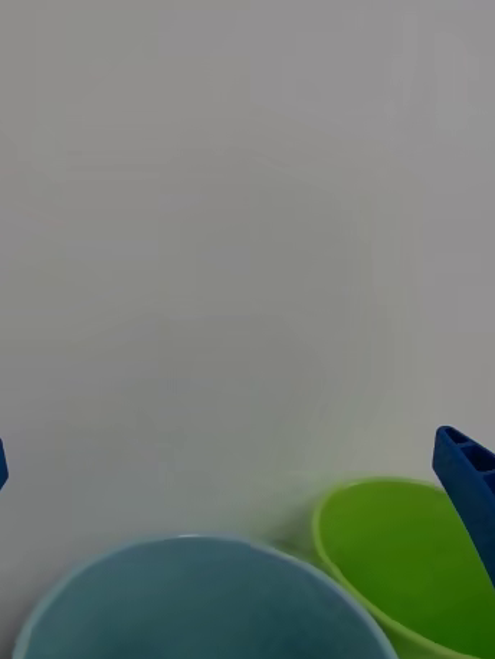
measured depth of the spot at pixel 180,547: 32 cm
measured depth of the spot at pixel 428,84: 34 cm
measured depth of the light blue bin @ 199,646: 32 cm
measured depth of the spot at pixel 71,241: 25 cm
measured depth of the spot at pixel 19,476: 27 cm
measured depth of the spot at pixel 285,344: 34 cm
